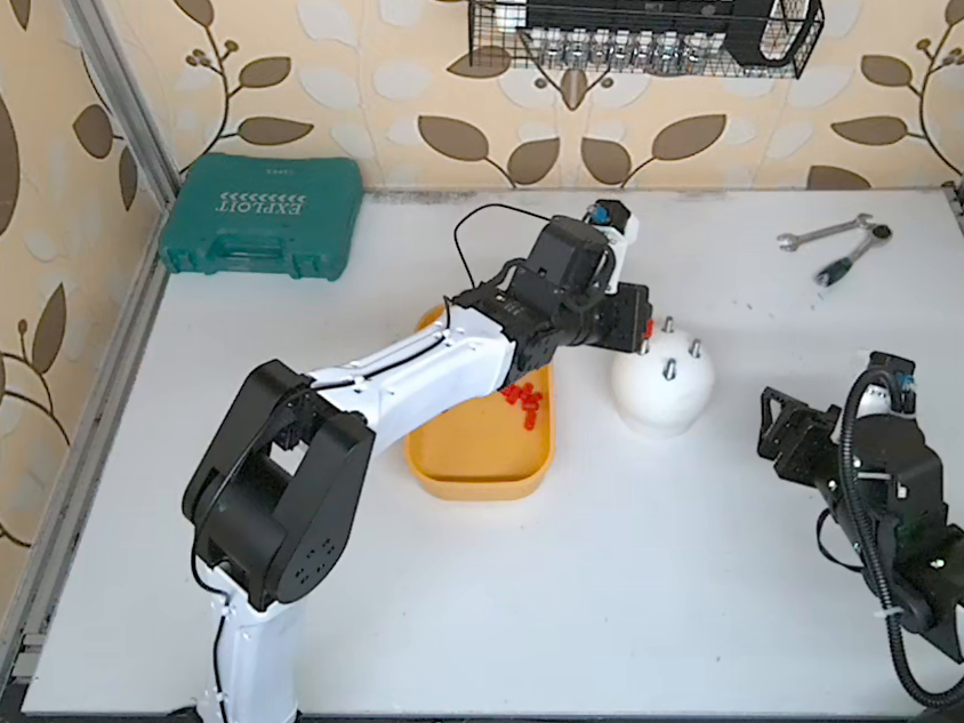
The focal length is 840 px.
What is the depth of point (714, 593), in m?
0.879
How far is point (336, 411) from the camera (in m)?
0.528
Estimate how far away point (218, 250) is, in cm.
112.1
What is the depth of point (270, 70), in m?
1.111
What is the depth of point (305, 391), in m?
0.535
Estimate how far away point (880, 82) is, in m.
1.122
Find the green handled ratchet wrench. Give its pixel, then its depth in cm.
(832, 272), 111.5 cm
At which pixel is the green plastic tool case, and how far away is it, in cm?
(231, 215), 113.9 cm
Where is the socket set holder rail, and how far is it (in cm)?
(760, 9), 85.2 cm
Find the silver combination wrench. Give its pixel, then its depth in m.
(789, 240), 1.169 m
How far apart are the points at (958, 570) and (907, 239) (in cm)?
66.1
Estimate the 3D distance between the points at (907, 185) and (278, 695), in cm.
108.6
